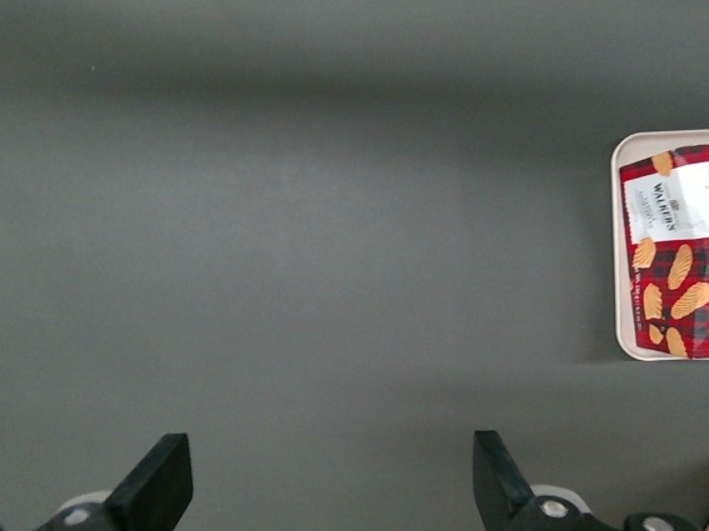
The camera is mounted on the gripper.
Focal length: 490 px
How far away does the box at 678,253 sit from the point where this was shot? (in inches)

Approximately 19 inches.

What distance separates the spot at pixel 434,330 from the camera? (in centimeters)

58 centimeters from the camera.

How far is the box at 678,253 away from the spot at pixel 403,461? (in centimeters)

Around 38 centimeters, point to point.

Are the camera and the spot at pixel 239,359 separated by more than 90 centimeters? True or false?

False

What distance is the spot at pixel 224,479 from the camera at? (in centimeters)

Roughly 59 centimeters.

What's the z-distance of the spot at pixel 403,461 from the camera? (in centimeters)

The camera is 58 centimeters from the spot at pixel 403,461.

